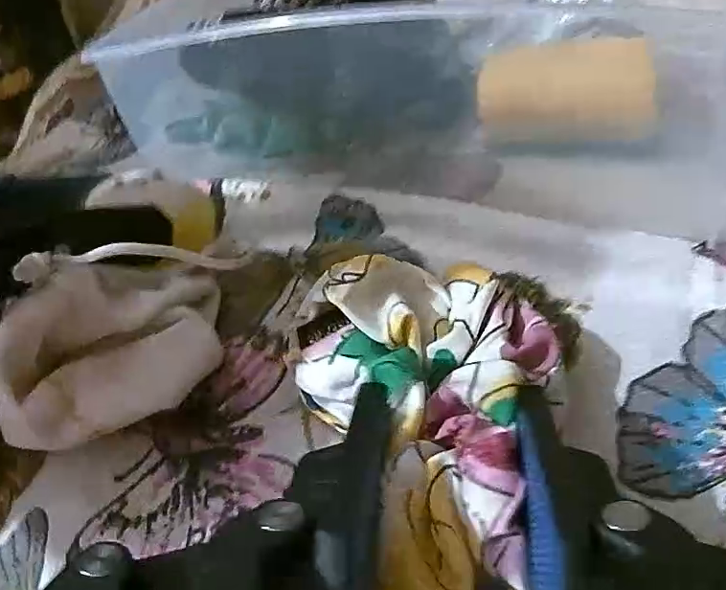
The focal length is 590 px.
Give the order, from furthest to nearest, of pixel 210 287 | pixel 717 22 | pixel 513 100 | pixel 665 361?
pixel 210 287
pixel 513 100
pixel 665 361
pixel 717 22

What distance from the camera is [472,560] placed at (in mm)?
91

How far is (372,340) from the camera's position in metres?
0.128

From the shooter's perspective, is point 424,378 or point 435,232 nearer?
point 424,378

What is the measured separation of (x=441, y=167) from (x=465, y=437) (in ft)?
0.326

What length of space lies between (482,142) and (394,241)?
0.040 m

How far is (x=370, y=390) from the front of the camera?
0.115m

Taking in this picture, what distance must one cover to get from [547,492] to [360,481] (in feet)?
0.095

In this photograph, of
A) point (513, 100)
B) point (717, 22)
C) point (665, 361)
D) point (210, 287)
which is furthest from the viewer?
point (210, 287)

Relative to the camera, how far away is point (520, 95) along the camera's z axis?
5.78 inches

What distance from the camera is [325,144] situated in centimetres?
19.2

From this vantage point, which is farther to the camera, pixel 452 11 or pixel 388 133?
pixel 388 133

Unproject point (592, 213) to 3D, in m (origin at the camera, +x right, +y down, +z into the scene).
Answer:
(0.068, -0.024, 0.166)

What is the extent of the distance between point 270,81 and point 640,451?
6.00 inches

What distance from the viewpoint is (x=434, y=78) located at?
0.155m

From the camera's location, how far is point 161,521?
0.129 meters

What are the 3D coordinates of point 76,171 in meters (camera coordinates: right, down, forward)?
(-0.164, -0.066, 0.300)

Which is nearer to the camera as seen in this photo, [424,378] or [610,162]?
[424,378]

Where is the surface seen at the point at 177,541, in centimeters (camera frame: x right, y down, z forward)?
(-4.4, 5.7, 12.4)

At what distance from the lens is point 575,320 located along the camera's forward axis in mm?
141

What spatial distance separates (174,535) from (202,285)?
0.074 metres

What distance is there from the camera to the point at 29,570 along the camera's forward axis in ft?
0.401

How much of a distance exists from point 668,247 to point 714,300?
0.98 inches
